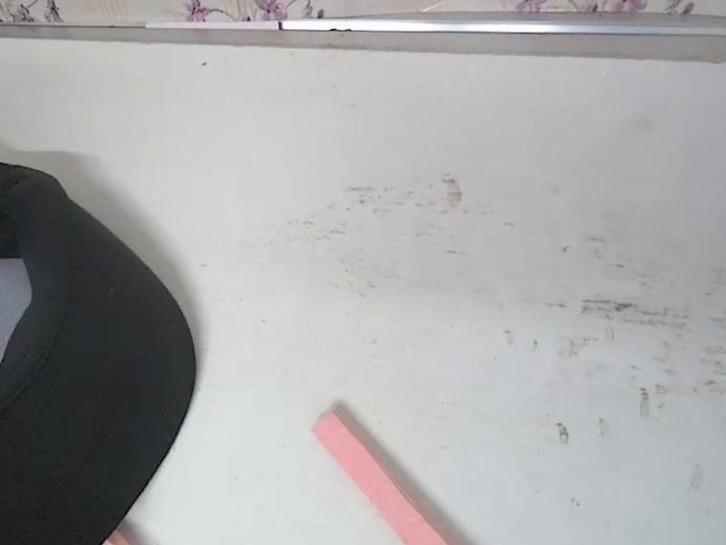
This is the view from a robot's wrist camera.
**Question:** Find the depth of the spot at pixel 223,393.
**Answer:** It's 13.2 inches away.

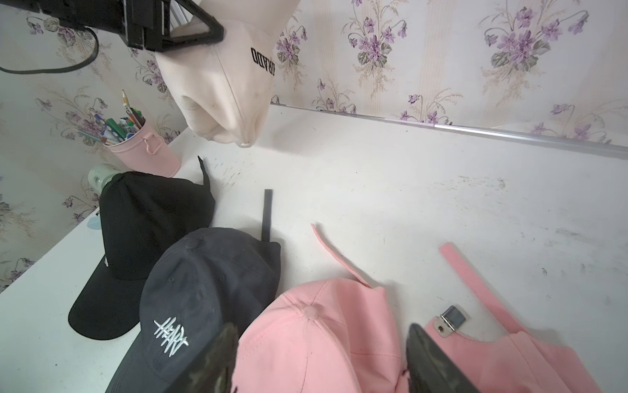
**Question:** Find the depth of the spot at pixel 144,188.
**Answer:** It's 15.0 inches away.

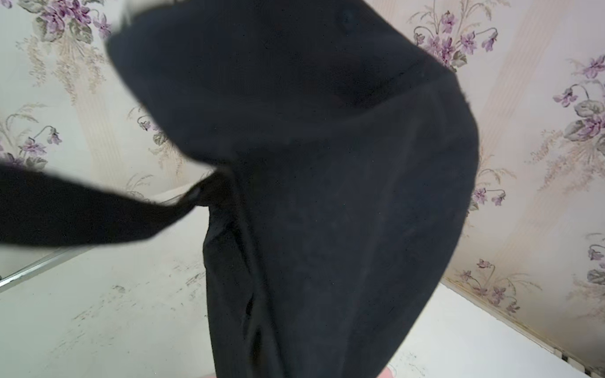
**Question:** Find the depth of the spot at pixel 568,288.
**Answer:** It's 17.1 inches away.

